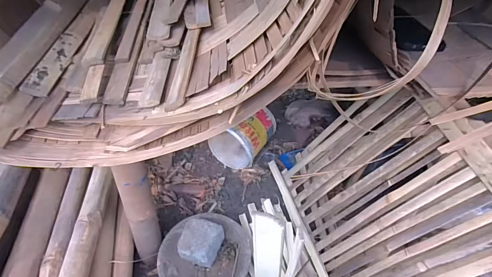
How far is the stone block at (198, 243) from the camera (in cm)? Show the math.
Edges: (210, 221), (192, 263)
True span ≈ 12.8 cm
Span in pixels = √((210 - 192)² + (263 - 221)²) = 46 px
Focal length ≈ 320 px
Depth = focal length × true span / span in pixels = 320 × 12.8 / 46 = 89.0 cm
